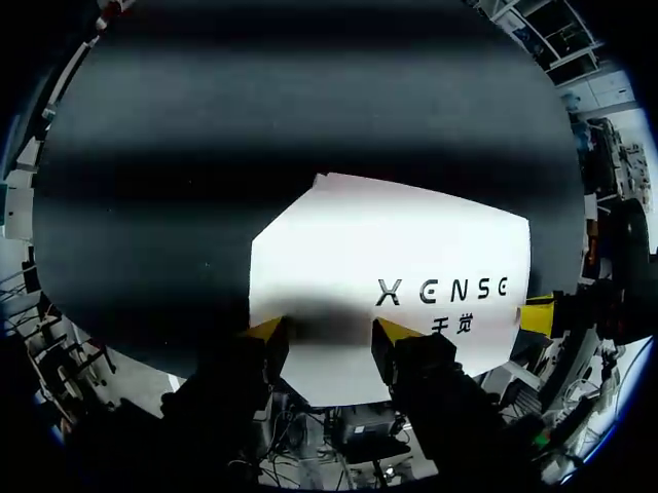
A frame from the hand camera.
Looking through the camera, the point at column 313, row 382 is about 112 millimeters away.
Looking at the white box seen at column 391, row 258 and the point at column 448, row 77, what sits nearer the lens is the white box seen at column 391, row 258.
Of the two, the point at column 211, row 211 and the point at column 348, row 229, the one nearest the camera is the point at column 348, row 229.
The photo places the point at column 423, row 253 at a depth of 121 millimeters.
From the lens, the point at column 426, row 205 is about 121 millimeters away.
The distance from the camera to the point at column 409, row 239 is 119 millimeters.
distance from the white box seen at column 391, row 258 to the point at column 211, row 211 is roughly 127 millimeters
